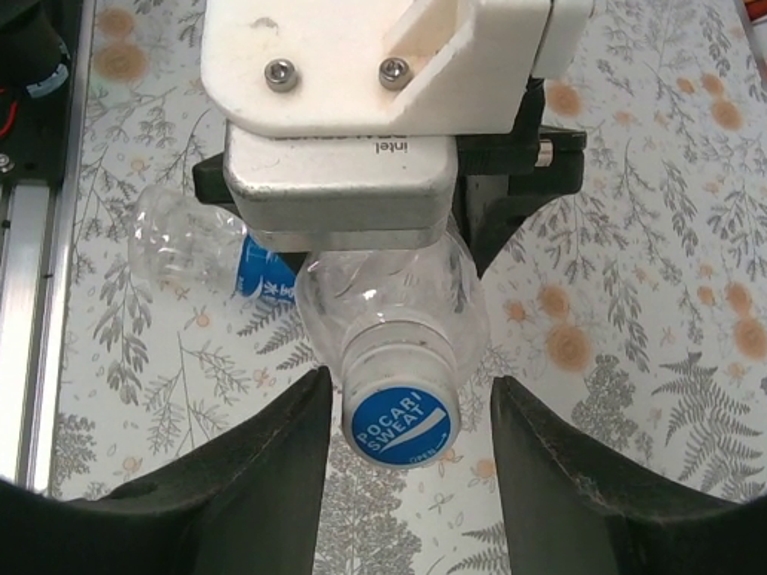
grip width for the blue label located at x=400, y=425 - 2.5 centimeters
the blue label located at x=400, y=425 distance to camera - 14.4 centimeters
